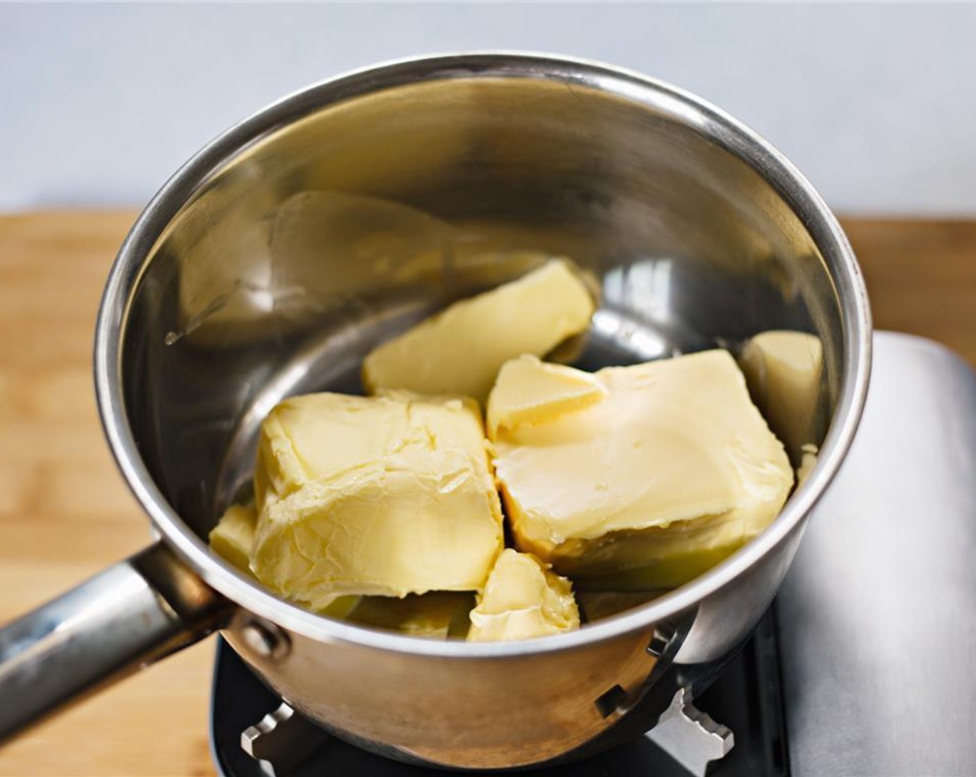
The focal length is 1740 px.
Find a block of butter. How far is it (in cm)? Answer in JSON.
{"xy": [638, 470], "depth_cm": 40.1}
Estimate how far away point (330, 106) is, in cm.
42.2
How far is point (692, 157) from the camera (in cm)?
42.4
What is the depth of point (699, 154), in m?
0.420
